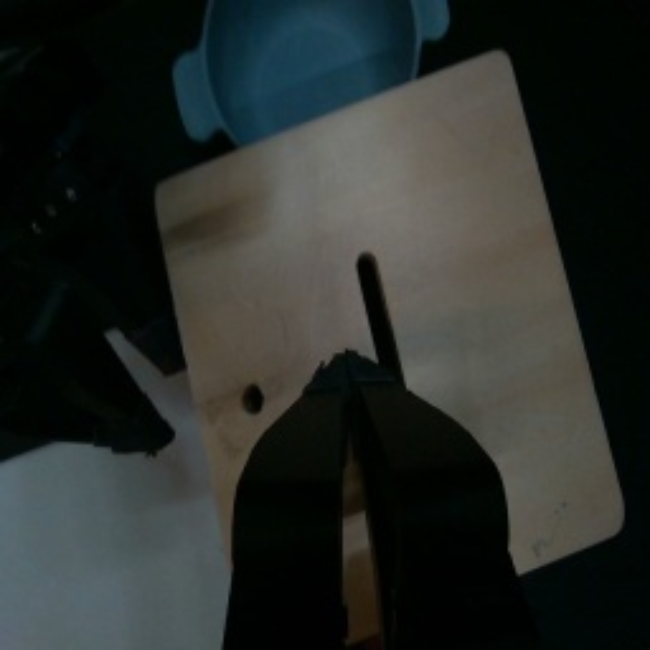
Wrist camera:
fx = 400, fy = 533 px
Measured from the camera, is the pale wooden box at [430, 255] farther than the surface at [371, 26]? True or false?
false
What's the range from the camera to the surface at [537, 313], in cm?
approx. 16.4cm
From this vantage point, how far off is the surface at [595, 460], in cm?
approx. 16.0cm
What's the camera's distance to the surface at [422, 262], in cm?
approx. 16.6cm
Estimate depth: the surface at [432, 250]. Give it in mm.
approx. 166mm
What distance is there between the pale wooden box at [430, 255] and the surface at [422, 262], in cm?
approx. 0.4cm
